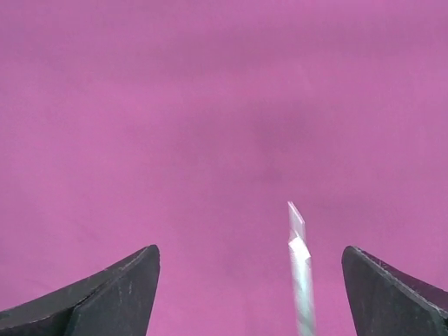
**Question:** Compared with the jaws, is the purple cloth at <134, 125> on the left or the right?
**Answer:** Horizontally, the purple cloth at <134, 125> is offset from the gripper to the left.

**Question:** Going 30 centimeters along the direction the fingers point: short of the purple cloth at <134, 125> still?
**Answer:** No.

